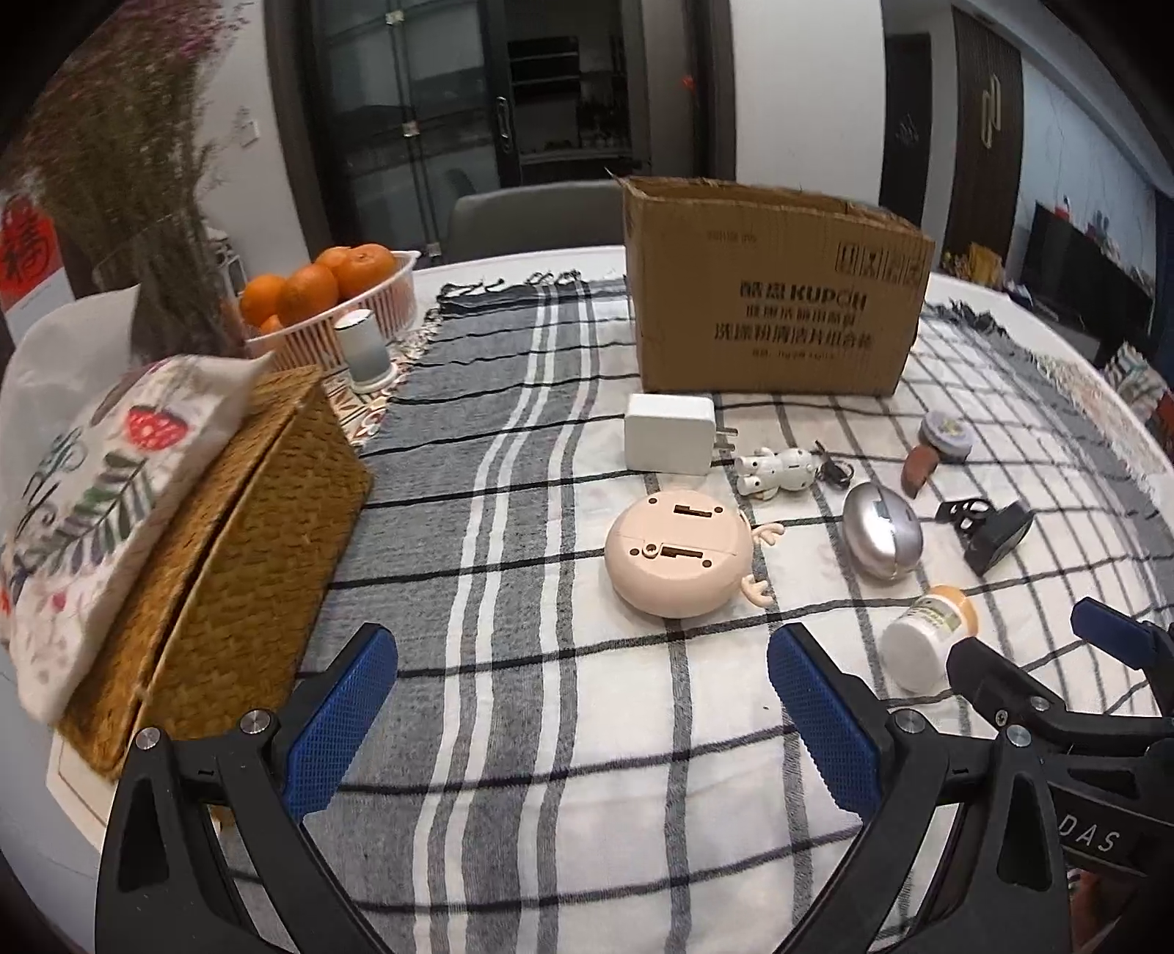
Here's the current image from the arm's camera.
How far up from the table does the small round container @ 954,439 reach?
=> It's 1.7 centimetres tall.
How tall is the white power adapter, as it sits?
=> It stands 4.3 centimetres high.
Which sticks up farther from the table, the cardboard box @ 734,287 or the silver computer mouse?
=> It's the cardboard box.
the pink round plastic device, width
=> It's about 6.9 centimetres across.
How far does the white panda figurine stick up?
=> I'd say 2.5 centimetres.
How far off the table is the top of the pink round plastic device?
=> Its top is 3.6 centimetres up.
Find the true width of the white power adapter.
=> That'd be about 5.4 centimetres.
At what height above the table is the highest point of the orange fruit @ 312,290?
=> Its top is 11.7 centimetres up.
